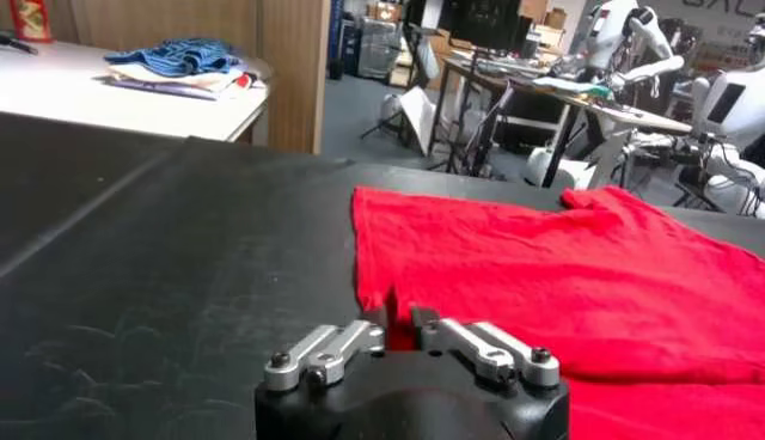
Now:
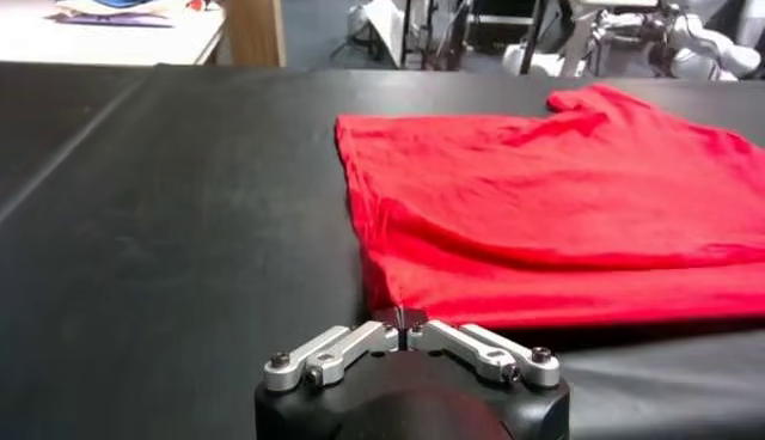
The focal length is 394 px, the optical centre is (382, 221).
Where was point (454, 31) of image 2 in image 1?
[485, 129]
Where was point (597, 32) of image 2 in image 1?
[626, 147]
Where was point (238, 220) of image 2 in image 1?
[237, 358]
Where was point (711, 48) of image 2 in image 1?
[749, 178]
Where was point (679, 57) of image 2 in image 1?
[715, 183]
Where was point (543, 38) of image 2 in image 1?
[570, 145]
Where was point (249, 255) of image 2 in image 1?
[241, 420]
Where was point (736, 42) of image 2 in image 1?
out of view
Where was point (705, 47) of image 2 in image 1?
[743, 177]
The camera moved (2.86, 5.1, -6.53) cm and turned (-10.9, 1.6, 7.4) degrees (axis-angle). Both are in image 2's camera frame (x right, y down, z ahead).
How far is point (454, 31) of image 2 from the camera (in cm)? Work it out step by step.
Match in image 1: (485, 129)
Lens distortion: small
Without the rotation = (485, 129) rotated by (10.9, -1.6, -7.4) degrees = (462, 33)
Disparity in x = 462 − 454 = 8 px, too small to triangulate
Estimated depth ≈ 216.1 cm
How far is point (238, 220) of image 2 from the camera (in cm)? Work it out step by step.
Match in image 1: (237, 358)
Lens distortion: small
Without the rotation = (237, 358) rotated by (10.9, -1.6, -7.4) degrees = (245, 297)
Disparity in y = 297 − 220 = 77 px
Pixels from centre = 297 − 221 = 76 px
Depth = (focal length × move down − pixels from centre × move ahead) / disparity = (394 × 5.1 − 76 × (-6.53)) / 77 = (2009.4 − (-496.28)) / 77 = 2505.68 / 77 = 32.5 cm
